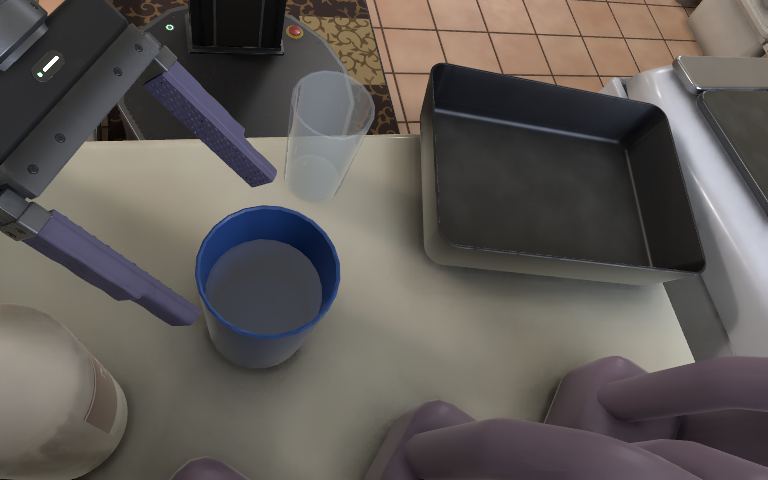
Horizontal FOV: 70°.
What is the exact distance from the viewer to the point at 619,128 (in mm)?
686

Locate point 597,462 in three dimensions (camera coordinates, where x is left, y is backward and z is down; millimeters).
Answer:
(-94, -242, 98)

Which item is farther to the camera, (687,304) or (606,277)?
(687,304)

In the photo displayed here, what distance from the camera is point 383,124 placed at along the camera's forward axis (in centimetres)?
177.7

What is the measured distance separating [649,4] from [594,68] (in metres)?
0.59

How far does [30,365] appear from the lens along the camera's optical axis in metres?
0.26

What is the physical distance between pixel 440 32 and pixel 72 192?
176.3cm

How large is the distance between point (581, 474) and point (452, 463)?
0.10 metres

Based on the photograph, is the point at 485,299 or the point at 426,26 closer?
the point at 485,299

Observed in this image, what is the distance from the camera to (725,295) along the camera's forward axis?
63.1 cm

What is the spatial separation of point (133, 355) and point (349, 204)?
0.808 feet

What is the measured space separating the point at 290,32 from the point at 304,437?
1.28 m

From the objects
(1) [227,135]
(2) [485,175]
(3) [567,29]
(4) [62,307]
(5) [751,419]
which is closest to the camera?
(1) [227,135]

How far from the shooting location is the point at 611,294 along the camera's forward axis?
61.1cm

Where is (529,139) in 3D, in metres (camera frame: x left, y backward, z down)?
(-0.178, -0.671, -0.123)

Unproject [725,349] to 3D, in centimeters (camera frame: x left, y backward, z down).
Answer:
(-39.8, -63.8, 12.8)

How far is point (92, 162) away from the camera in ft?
1.70

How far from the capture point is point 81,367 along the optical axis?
29.3cm

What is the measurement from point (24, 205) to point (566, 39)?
2283mm

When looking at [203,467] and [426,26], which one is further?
[426,26]

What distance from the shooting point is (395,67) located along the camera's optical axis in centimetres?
190.0

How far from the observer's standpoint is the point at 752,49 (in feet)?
7.16

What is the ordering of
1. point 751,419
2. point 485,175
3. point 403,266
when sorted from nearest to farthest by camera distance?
1. point 751,419
2. point 403,266
3. point 485,175
